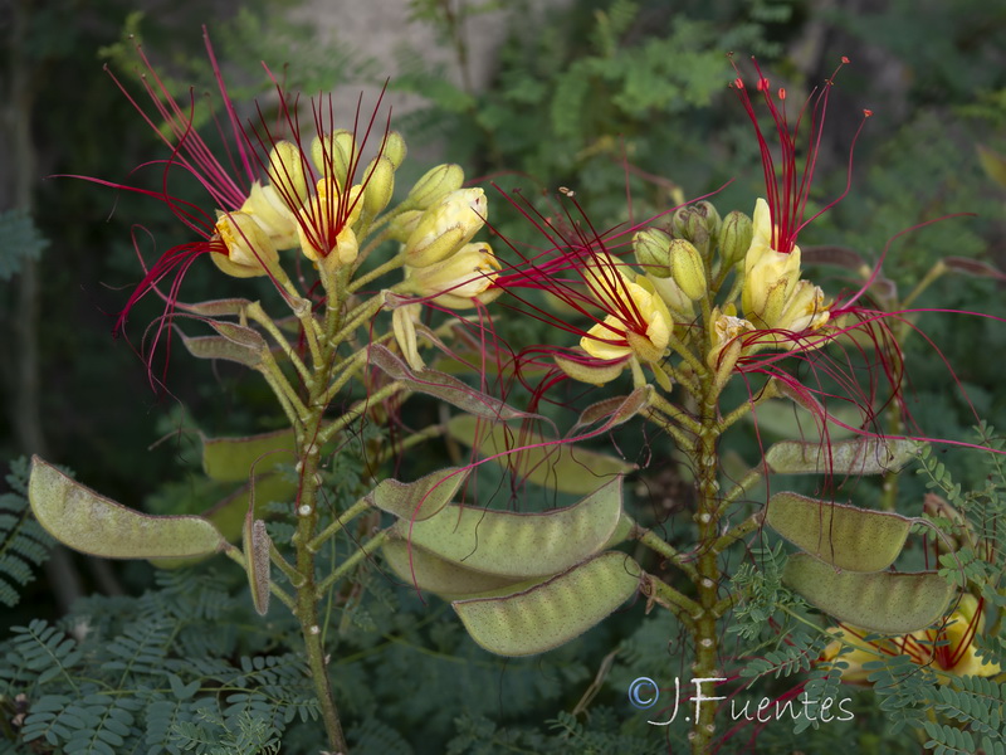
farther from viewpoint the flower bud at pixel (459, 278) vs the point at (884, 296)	the point at (884, 296)
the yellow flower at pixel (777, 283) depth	55.3 cm
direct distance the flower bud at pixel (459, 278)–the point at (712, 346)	9.8 cm
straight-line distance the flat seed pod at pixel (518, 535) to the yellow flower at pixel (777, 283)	12.7 cm
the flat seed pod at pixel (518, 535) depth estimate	55.7 cm
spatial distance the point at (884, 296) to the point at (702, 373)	17.1 cm
